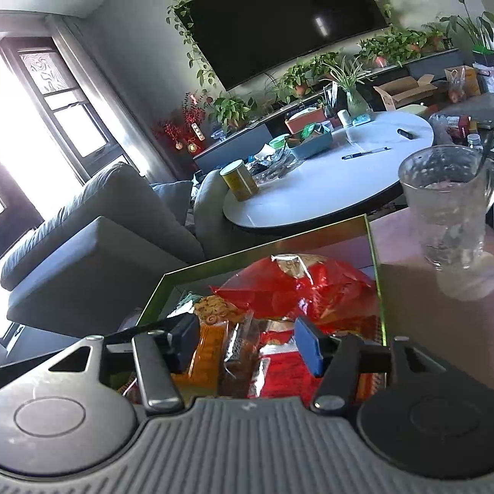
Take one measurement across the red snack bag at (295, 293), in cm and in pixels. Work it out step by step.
Physical size ≈ 5.3 cm
Opposite edges: (293, 320), (298, 254)
Size in pixels = √((298 − 293)² + (320 − 254)²) = 66 px
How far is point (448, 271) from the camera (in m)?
0.23
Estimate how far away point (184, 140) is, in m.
2.19
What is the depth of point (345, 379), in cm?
6.6
